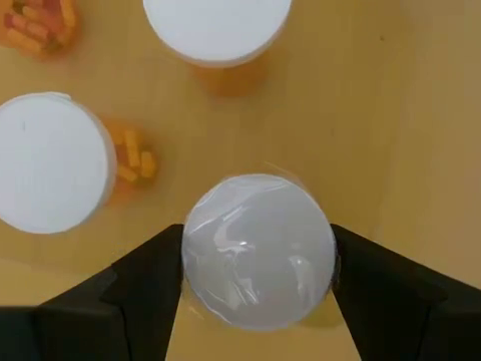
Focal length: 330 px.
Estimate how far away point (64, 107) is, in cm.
10.0
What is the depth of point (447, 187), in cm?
15.9
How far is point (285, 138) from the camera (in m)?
0.162
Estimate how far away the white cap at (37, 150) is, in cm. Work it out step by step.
True size ≈ 4.4 cm
Edge pixels: (12, 99), (75, 225)
Apparent size = sqrt((75 - 12)^2 + (225 - 99)^2) = 141 px
Distance from the camera = focal length * true size / apparent size = 330 * 4.4 / 141 = 10.3 cm
